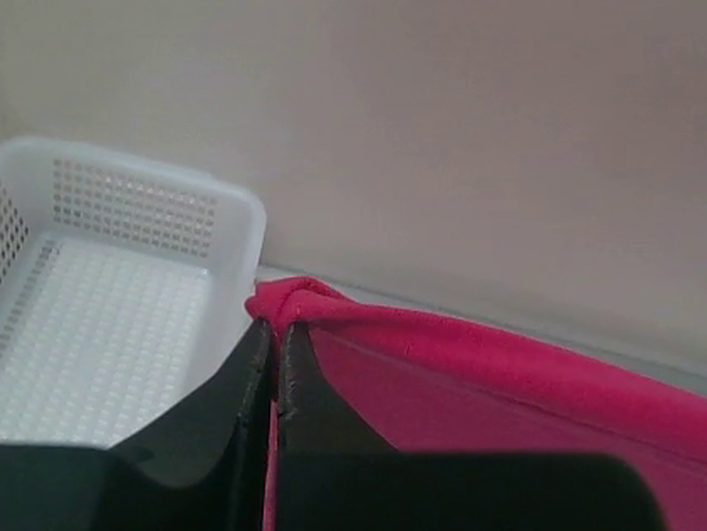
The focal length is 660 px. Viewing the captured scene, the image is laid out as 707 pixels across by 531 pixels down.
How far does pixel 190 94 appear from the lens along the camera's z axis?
54.0 cm

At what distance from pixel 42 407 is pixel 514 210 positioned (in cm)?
45.5

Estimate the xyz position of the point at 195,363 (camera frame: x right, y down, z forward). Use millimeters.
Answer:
(-152, 94, 626)

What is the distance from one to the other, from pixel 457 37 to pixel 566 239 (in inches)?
9.65

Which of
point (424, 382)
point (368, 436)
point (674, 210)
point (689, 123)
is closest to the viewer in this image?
point (368, 436)

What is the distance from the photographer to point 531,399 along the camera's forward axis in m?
0.157

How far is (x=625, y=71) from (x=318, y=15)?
21.9 centimetres

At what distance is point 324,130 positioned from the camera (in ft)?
1.813

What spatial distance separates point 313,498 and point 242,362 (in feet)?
0.264

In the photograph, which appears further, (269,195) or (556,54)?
(269,195)

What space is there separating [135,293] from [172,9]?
0.293 metres

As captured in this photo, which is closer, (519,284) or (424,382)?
(424,382)

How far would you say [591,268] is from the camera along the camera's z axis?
657mm

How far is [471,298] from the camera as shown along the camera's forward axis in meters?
0.728

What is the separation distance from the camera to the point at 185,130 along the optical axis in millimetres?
574

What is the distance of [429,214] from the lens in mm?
625

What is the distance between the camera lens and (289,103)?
0.533 m

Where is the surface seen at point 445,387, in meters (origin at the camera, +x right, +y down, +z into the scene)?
(0.021, 0.028, 0.155)

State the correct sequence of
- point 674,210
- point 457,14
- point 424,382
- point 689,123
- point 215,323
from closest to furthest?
point 424,382 → point 457,14 → point 689,123 → point 674,210 → point 215,323

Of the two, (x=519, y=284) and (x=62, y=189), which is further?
(x=519, y=284)

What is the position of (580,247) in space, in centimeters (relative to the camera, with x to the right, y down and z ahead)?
(21.2, -1.7, 63.6)

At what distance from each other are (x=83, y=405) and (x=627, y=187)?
0.506 metres

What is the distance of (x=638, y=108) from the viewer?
495 millimetres
